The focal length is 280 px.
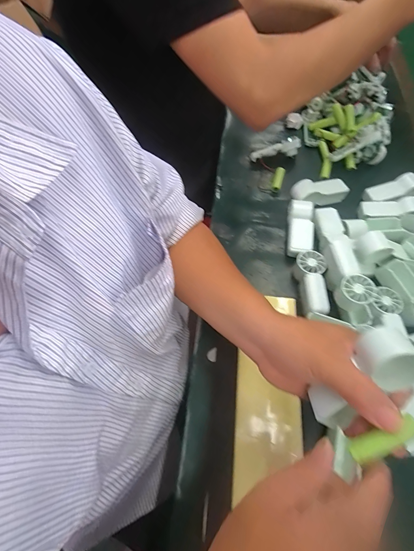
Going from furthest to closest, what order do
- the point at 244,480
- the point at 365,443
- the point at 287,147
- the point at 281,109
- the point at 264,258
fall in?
1. the point at 287,147
2. the point at 264,258
3. the point at 281,109
4. the point at 244,480
5. the point at 365,443

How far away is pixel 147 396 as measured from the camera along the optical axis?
338 mm

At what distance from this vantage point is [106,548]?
33.84 inches

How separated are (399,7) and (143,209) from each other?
0.554 meters

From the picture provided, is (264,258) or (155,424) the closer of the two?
(155,424)

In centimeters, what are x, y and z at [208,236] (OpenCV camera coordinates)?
(0.3, -5.3, 37.0)

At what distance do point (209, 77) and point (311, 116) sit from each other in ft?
0.971

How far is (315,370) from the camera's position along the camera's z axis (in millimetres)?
222

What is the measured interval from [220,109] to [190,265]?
409mm

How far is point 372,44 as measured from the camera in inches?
20.85

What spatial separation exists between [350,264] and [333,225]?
0.092 metres

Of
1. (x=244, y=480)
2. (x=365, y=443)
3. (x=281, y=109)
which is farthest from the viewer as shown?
(x=281, y=109)

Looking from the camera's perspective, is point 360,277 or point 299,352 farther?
point 360,277

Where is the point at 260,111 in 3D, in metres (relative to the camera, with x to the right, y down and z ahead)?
(0.070, -0.215, 0.357)

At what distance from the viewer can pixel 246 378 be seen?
1.150 feet

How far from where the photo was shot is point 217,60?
13.40 inches

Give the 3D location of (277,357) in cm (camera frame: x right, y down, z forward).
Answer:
(6.2, 7.0, 24.8)

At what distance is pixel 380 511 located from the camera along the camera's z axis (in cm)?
17.2

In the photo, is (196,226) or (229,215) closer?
(196,226)

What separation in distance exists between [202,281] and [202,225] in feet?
0.328

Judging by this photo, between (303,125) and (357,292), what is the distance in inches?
15.45

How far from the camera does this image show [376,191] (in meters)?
0.468

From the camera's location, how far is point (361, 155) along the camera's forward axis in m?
0.506
